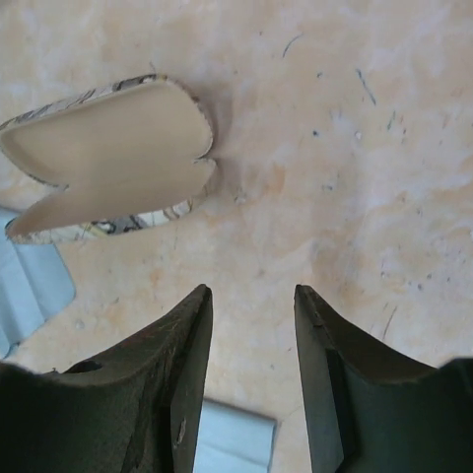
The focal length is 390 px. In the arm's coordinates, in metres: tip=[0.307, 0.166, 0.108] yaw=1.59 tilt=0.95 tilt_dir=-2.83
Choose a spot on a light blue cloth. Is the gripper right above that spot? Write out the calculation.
Light blue cloth: pixel (21, 283)
Spot straight below the gripper: (314, 275)
Error right in the image ~ -0.254 m
Error up in the image ~ -0.016 m
Image right, in the arm's axes = (cos(yaw), sin(yaw)) = (cos(1.59), sin(1.59)) = (-0.019, 1.000)
Image up, in the arm's axes = (-sin(yaw), cos(yaw)) = (-1.000, -0.019)
Move = error right * image right + error up * image up = -0.254 * (-0.019, 1.000) + (-0.016) * (-1.000, -0.019) = (0.021, -0.254) m
Goal = tip + move = (0.307, 0.166) + (0.021, -0.254) = (0.328, -0.088) m
Length of the move = sqrt(0.021**2 + (-0.254)**2) = 0.255 m
Lined up (within 0.02 m)? 0.255 >= 0.02, so no
